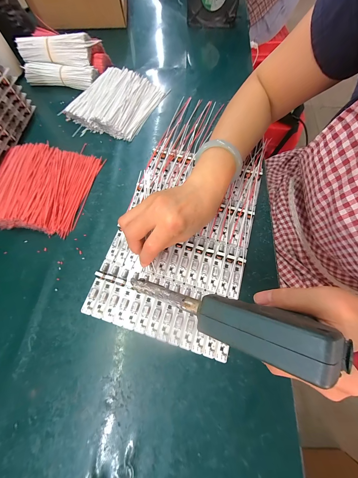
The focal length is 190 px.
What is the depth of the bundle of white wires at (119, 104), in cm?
36.7
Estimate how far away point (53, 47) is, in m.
0.359
